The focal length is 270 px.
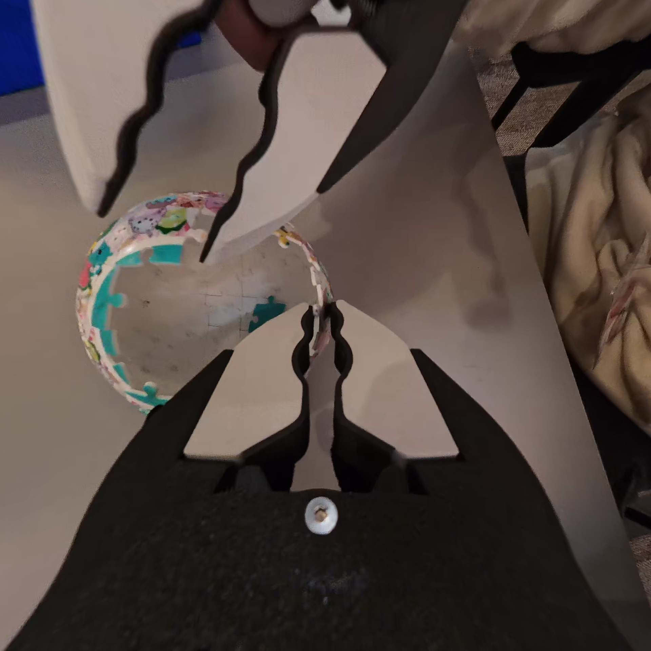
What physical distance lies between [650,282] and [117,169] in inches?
16.10

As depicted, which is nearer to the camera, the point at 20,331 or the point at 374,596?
the point at 374,596

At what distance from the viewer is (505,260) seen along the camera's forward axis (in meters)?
0.248

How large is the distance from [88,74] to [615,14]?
1.168ft

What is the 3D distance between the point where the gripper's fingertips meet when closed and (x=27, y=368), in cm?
25.6

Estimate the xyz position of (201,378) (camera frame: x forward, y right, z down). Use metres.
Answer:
(0.083, -0.038, 0.016)

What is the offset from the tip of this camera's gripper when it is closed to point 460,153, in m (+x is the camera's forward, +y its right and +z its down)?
(0.118, 0.131, -0.155)

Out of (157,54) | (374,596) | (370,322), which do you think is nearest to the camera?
(374,596)

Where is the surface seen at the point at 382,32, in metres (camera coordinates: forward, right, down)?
(0.077, 0.016, -0.083)

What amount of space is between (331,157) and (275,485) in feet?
0.726

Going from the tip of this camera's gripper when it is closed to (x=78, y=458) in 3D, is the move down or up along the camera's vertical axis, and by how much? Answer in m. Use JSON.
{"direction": "down", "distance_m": 0.114}

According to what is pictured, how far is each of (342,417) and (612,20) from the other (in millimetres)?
365

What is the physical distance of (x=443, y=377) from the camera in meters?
0.084

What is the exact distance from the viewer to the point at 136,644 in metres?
0.036

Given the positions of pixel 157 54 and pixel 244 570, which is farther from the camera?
pixel 157 54

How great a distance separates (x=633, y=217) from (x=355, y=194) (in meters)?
0.275

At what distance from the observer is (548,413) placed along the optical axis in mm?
230

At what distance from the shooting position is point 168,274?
11.4 centimetres

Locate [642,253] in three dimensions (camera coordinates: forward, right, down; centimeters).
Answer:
(26.1, 30.3, -6.9)

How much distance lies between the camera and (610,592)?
0.698 feet

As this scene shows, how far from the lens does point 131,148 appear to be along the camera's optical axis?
0.281 ft

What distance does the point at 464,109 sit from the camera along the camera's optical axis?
0.268 meters

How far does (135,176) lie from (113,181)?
213mm

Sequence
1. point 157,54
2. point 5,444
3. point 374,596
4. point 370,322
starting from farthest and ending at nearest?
point 5,444 → point 370,322 → point 157,54 → point 374,596

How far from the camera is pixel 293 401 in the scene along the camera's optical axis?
0.075 metres

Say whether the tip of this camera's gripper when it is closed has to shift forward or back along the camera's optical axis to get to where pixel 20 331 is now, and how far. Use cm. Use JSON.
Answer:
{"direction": "forward", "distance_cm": 8.2}

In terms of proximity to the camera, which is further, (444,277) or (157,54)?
(444,277)
